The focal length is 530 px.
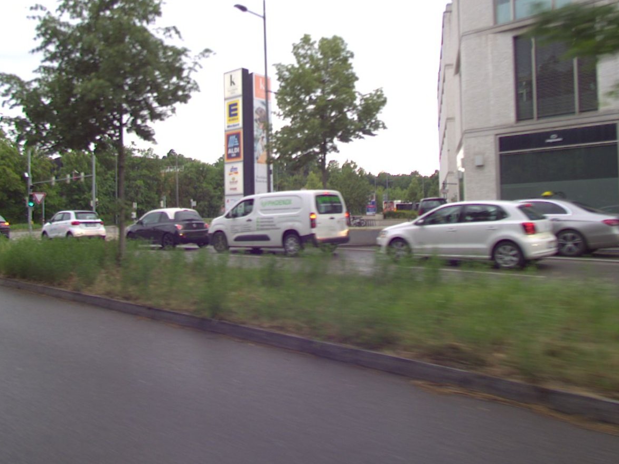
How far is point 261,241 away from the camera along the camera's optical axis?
15.1 m

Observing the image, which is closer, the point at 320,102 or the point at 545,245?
the point at 545,245

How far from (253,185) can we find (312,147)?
571 inches

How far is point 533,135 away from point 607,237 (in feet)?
27.8

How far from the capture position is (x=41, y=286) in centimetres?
934

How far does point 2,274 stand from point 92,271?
3.02 m

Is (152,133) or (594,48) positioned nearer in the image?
(594,48)

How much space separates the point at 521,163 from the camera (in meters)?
20.8

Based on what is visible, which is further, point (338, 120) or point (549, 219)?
point (338, 120)

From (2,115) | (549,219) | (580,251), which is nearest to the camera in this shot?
(2,115)

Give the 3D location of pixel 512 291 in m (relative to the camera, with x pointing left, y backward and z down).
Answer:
(-2.21, -6.06, 0.63)

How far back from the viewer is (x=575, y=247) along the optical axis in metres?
13.3

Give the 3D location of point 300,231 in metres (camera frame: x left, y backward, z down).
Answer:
(0.26, -14.28, -0.02)

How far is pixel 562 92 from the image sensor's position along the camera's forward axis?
20263mm

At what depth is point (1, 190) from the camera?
6462 cm

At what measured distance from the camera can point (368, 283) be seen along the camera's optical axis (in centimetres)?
767

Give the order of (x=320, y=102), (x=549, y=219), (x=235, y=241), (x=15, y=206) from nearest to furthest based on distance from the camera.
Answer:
(x=549, y=219) < (x=235, y=241) < (x=320, y=102) < (x=15, y=206)

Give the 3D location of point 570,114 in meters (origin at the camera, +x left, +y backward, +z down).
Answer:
(-9.56, -20.07, -4.23)

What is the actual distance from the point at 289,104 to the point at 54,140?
9.30 meters

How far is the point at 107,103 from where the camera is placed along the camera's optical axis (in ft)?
28.2

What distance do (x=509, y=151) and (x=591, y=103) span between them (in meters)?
3.13

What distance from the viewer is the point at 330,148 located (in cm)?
2014

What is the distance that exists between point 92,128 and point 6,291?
3537 millimetres
